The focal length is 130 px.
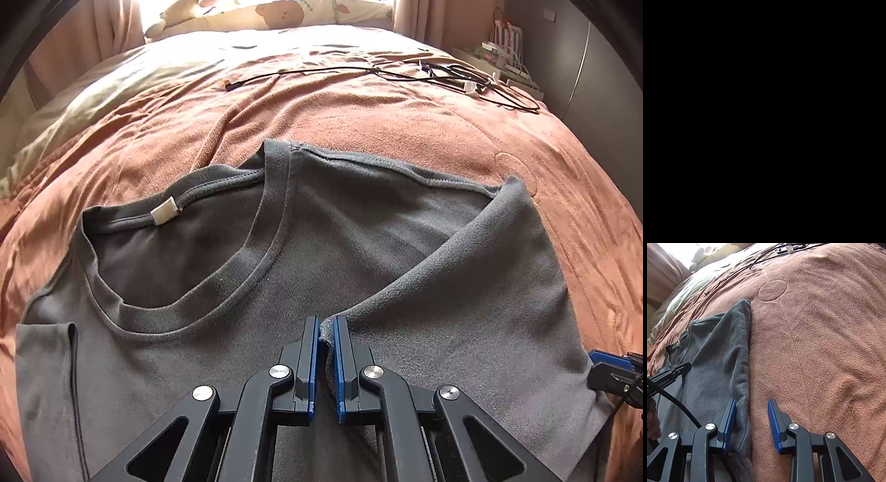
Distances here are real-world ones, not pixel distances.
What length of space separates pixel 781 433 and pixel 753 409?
0.06m

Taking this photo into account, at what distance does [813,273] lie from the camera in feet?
0.54

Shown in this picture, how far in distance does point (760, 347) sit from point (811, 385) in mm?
78

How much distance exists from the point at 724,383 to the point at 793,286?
0.589 ft

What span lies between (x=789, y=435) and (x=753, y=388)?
0.07 meters

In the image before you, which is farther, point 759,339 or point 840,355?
point 759,339

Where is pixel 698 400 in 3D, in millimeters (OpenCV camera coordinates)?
(-99, 56, 166)

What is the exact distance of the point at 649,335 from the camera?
927mm

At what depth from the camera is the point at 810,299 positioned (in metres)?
0.15

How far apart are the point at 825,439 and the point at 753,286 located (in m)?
0.27

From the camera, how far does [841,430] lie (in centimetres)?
8.5

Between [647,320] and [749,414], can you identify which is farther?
[647,320]

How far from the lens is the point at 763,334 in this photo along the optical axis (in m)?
0.17

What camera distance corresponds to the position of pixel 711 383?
171 millimetres

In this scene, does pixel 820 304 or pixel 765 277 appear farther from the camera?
pixel 765 277

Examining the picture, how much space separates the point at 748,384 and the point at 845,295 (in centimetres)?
16.5

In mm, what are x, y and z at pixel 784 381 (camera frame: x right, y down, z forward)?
(19, 19, 129)

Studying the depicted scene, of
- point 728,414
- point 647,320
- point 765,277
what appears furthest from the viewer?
point 647,320

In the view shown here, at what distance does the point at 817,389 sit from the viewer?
11.0cm

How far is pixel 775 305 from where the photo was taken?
7.11 inches

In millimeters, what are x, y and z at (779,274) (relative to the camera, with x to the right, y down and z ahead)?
(31, -172, 211)

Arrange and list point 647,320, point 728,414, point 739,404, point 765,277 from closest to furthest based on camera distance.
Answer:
point 728,414 < point 739,404 < point 765,277 < point 647,320

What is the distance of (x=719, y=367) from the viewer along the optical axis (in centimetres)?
17.7
